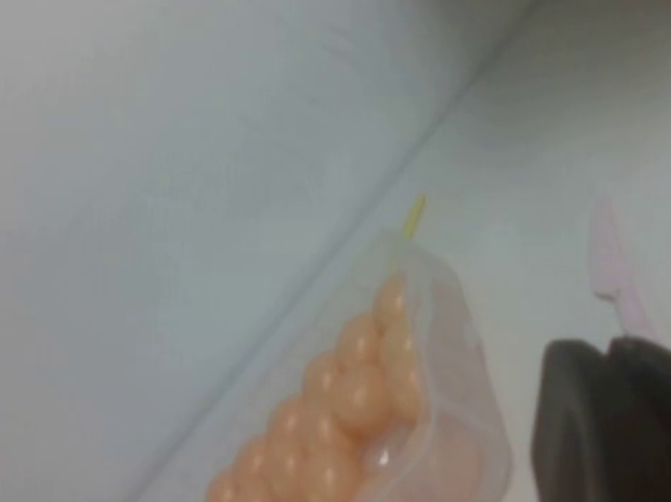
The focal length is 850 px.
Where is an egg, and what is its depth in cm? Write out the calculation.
Location: (359, 398)
Edge pixels: (360, 364), (360, 435)
Apparent span = 435 - 364 = 71 px
True span ~ 4.4 cm
Distance = focal length * true span / apparent span = 850 * 4.4 / 71 = 52.7 cm
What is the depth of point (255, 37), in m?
0.658
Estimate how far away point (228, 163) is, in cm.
71.4
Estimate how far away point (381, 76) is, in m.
0.690
